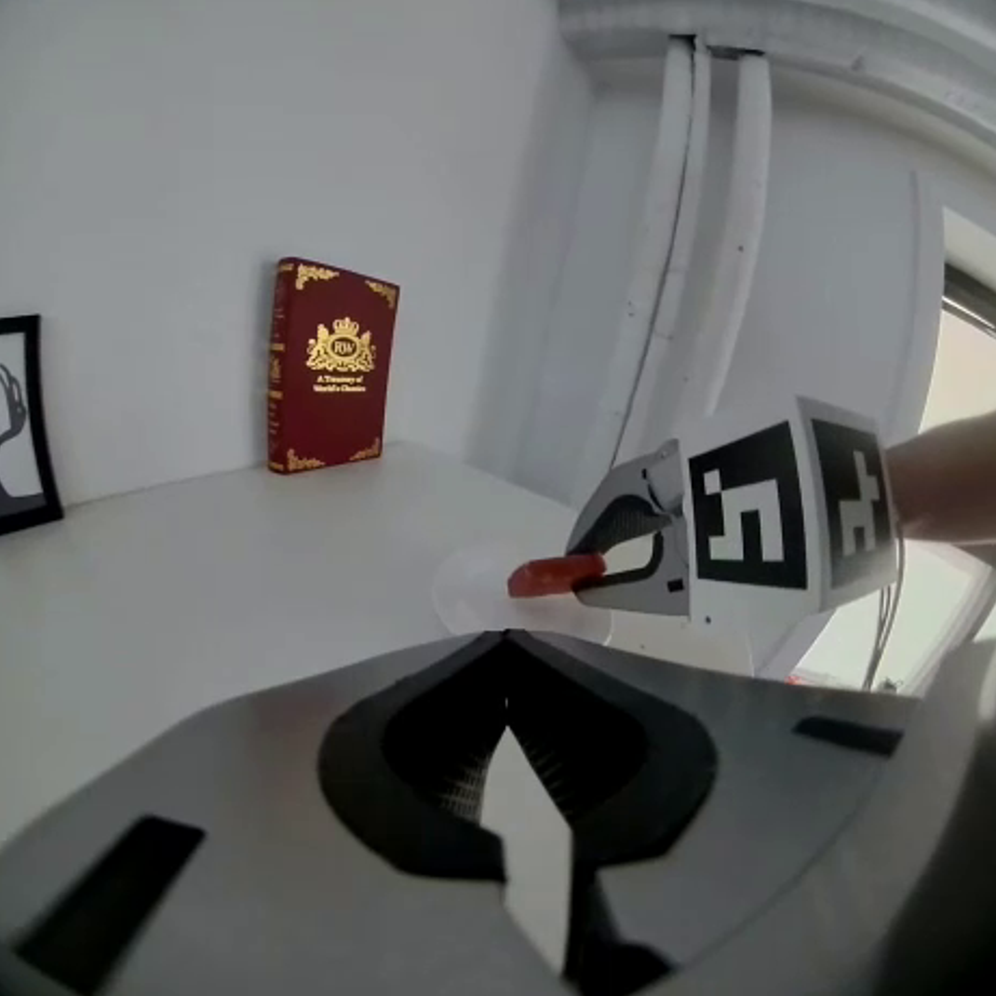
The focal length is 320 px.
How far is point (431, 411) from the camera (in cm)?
65.2
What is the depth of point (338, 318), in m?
0.38
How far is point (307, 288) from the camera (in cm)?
33.3
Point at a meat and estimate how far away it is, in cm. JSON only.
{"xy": [554, 575], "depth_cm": 21.3}
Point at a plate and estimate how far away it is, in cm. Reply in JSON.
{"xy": [472, 595], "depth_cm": 25.7}
